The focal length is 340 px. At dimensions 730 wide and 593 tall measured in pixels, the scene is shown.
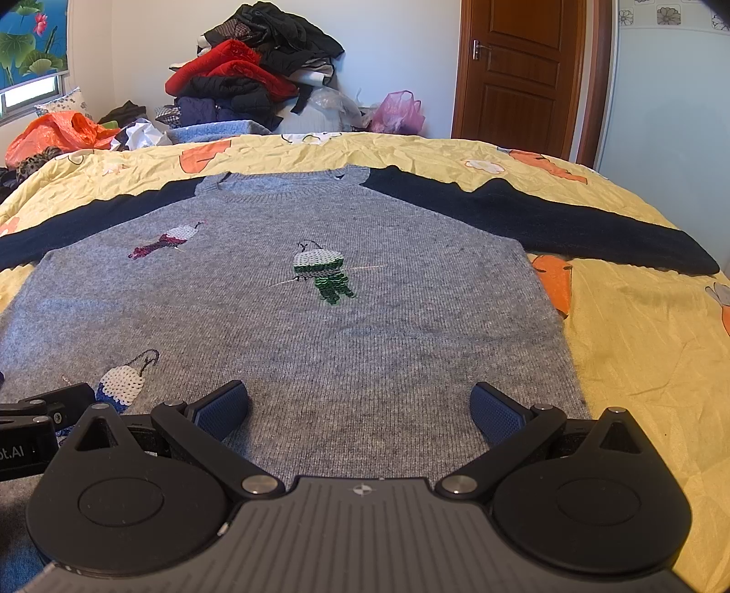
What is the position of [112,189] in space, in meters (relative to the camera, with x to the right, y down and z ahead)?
(-0.364, -0.170, 0.379)

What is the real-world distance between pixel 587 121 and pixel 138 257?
1.42 metres

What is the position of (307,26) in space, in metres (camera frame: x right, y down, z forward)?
(-0.324, -1.697, 1.528)

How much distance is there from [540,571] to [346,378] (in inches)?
4.87

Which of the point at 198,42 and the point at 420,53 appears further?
the point at 420,53

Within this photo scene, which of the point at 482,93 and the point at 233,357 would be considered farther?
the point at 482,93

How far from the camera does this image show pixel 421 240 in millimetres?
256

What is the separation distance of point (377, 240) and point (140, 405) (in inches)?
7.66

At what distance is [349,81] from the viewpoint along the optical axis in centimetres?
186.1

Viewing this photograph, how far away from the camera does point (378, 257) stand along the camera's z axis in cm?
23.6

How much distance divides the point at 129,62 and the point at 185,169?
263.6 centimetres

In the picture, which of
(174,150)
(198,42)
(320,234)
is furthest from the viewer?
(198,42)

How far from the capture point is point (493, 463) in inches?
2.44

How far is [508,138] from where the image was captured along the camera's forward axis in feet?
6.44

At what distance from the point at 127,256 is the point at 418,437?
10.35 inches

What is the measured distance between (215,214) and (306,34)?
1969 mm

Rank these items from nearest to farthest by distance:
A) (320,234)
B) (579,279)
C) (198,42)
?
(579,279)
(320,234)
(198,42)

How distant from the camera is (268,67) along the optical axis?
137.2cm

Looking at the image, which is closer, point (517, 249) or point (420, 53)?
point (517, 249)

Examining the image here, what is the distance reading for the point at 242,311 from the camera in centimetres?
18.6

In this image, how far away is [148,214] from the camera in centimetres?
30.4

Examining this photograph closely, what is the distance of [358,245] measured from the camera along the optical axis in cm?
24.8

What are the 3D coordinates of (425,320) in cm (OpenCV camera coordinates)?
(3.5, 0.8, 18.3)
